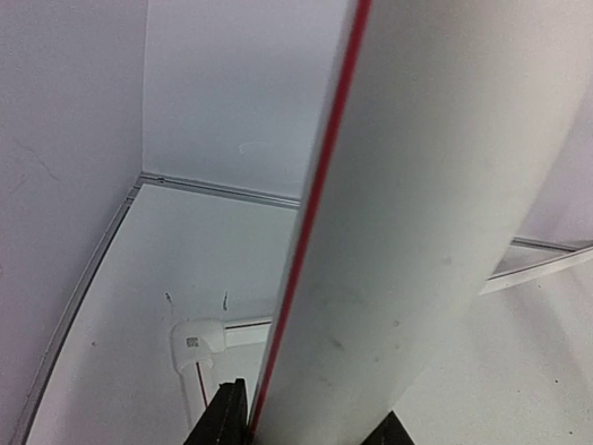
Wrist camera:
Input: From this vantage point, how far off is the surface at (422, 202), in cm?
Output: 4.1 cm.
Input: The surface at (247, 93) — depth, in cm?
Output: 50.4 cm.
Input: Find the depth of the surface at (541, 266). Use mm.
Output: 557 mm.
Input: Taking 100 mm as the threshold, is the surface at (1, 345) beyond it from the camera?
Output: Yep.
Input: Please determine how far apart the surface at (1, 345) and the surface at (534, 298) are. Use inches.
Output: 26.1 in.
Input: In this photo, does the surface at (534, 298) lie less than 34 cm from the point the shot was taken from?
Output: Nope.
